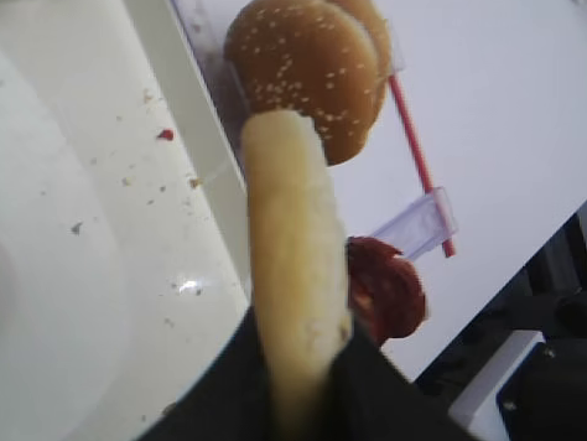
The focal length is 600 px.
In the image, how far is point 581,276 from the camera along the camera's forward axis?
2.064m

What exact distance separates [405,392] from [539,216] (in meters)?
0.520

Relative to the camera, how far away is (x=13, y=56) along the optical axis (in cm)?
25.2

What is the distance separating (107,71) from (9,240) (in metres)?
0.089

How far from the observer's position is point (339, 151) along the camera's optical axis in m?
0.282

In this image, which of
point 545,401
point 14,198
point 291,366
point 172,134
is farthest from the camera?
point 545,401

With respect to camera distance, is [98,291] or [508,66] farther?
[508,66]

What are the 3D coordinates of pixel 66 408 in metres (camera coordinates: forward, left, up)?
(0.254, 0.094, -0.077)

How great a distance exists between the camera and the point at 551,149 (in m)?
0.583

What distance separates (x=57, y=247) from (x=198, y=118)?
0.090 metres

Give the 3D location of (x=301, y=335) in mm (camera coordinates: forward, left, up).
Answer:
(94, -1, -18)

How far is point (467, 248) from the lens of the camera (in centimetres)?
47.4

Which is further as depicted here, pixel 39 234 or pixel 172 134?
pixel 172 134

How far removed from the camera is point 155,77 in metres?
0.297

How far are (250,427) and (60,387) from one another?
20.5cm

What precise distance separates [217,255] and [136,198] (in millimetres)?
52

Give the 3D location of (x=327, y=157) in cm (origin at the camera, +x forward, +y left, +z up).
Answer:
(28.6, -1.6, 3.0)

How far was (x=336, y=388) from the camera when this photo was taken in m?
0.092

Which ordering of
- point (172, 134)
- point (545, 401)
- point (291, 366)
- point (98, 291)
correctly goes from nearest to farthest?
point (291, 366) → point (98, 291) → point (172, 134) → point (545, 401)

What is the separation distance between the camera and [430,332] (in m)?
0.435

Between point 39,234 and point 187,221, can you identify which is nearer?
point 39,234

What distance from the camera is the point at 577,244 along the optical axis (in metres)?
2.027

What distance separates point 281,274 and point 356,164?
1.001 feet
